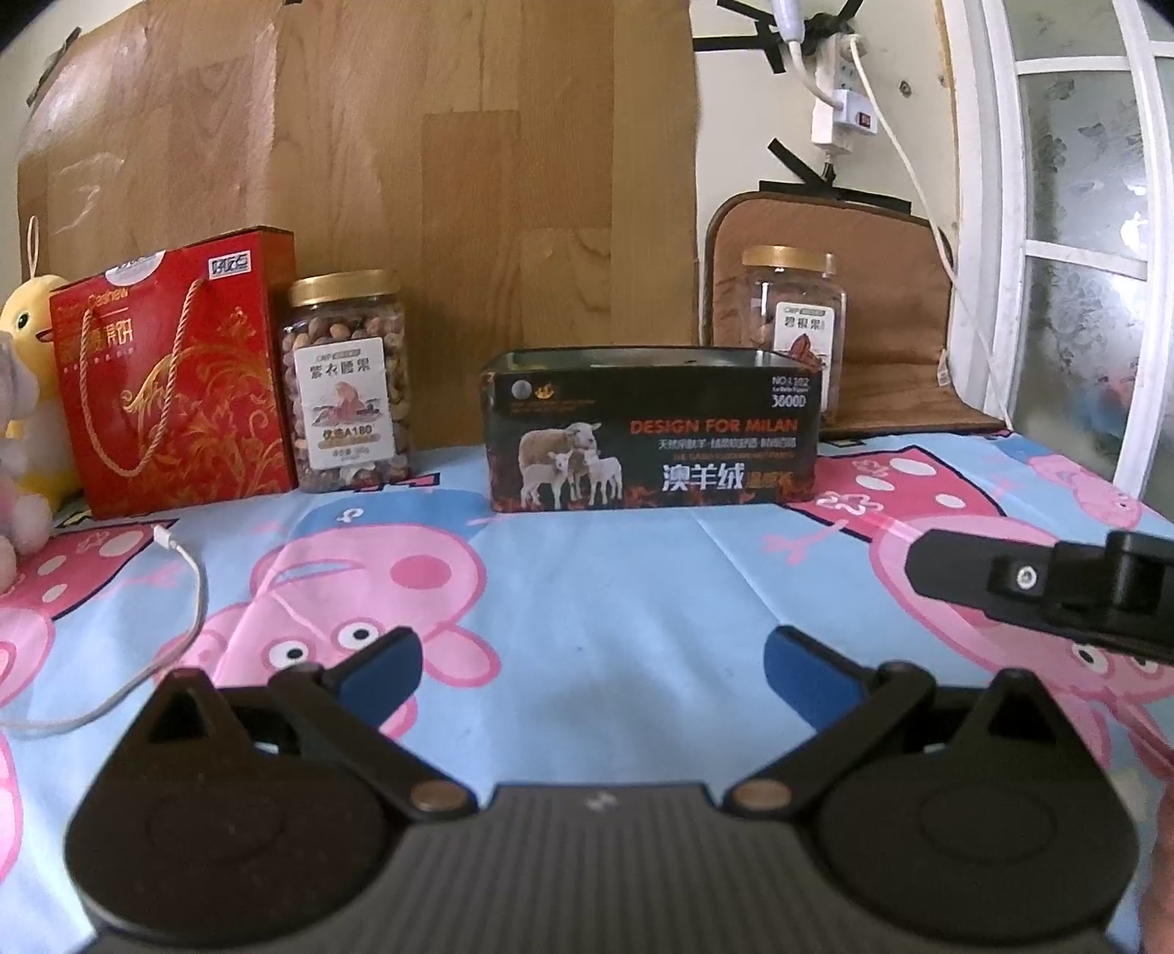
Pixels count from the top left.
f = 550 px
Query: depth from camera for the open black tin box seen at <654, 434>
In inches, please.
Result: I'd estimate 11.9in.
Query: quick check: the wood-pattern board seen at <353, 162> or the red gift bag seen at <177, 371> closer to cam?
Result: Pretty sure it's the red gift bag.
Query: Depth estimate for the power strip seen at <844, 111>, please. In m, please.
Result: Looks like 0.401m.
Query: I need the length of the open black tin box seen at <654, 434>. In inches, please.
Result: Looks like 7.7in.
